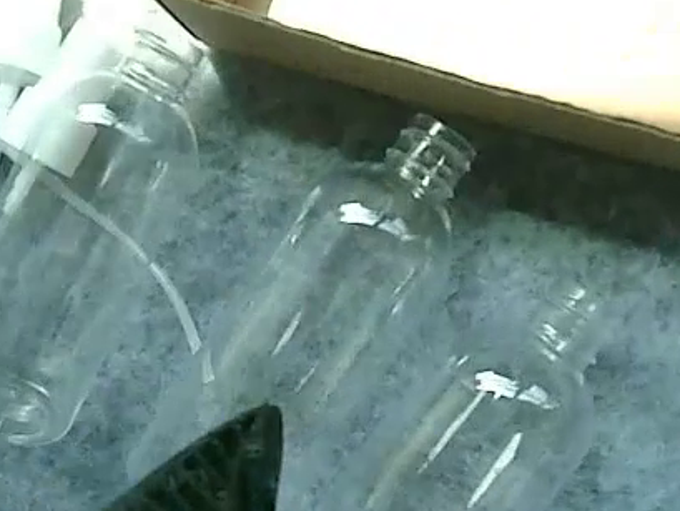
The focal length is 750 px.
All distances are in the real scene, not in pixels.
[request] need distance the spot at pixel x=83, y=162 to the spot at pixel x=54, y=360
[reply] Around 6.0 cm.
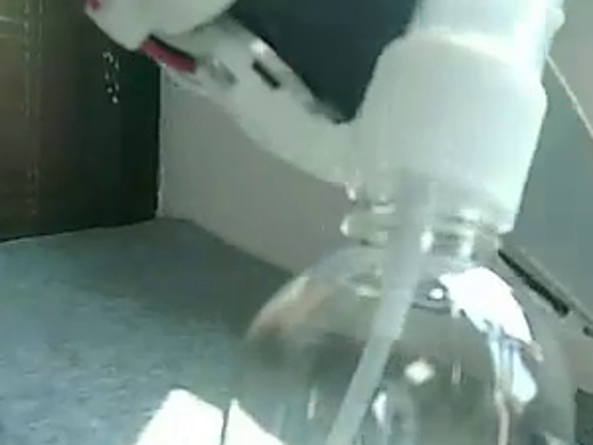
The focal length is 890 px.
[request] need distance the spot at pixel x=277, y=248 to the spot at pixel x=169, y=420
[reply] Around 26.2 cm.
